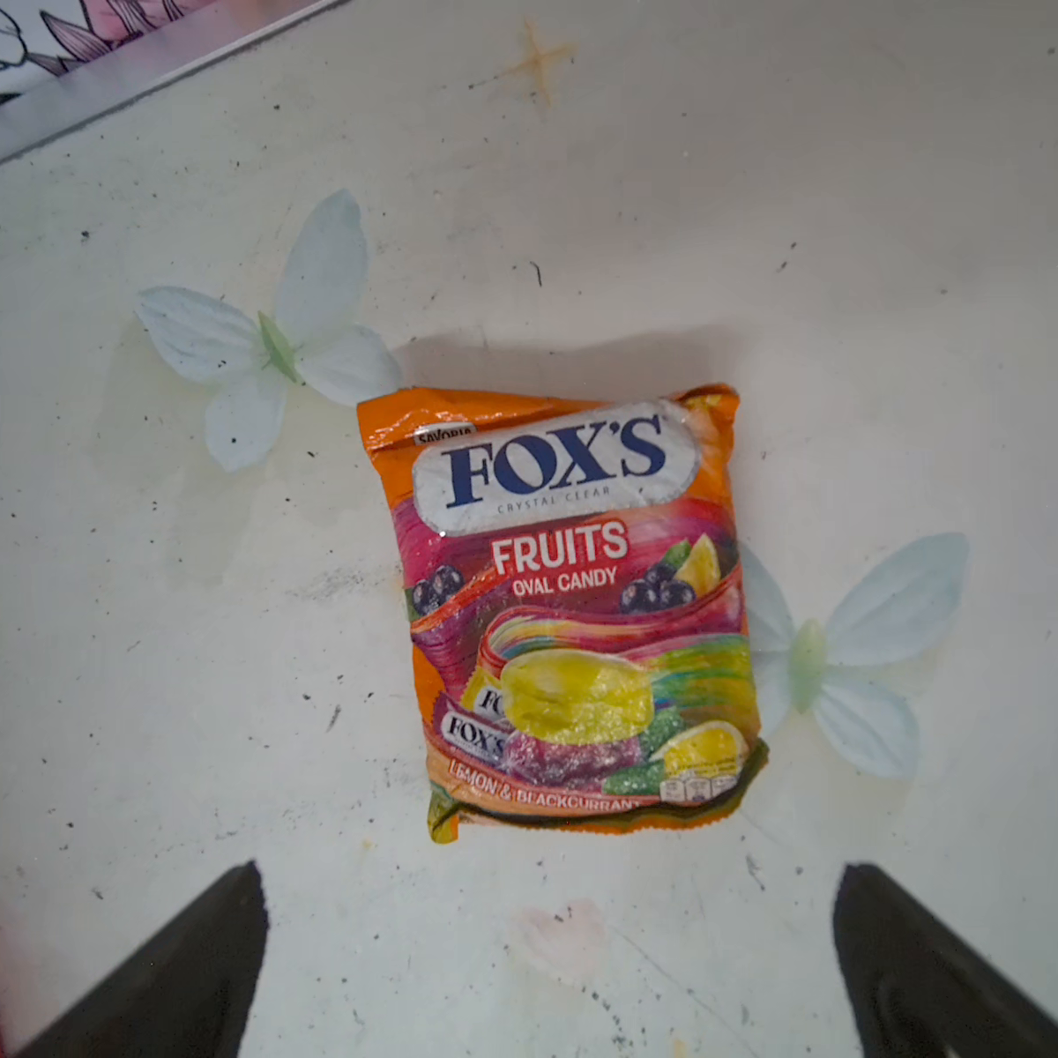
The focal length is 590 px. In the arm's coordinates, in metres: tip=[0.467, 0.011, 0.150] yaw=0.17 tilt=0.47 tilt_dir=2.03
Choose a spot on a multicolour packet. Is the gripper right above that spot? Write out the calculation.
Multicolour packet: pixel (558, 504)
Where the gripper would land: (589, 719)
Offset right in the picture ~ -0.009 m
Offset up in the picture ~ 0.065 m
Picture right, in the arm's axes = (cos(yaw), sin(yaw)) = (cos(0.17), sin(0.17)) = (0.986, 0.169)
Picture up, in the arm's axes = (-sin(yaw), cos(yaw)) = (-0.169, 0.986)
Move = offset right * picture right + offset up * picture up = -0.009 * (0.986, 0.169) + 0.065 * (-0.169, 0.986) = (-0.020, 0.063) m
Target = tip + move = (0.467, 0.011) + (-0.020, 0.063) = (0.447, 0.074) m
Length of the move = sqrt((-0.020)**2 + 0.063**2) = 0.066 m
Lined up (within 0.02 m)? 0.066 >= 0.02, so no
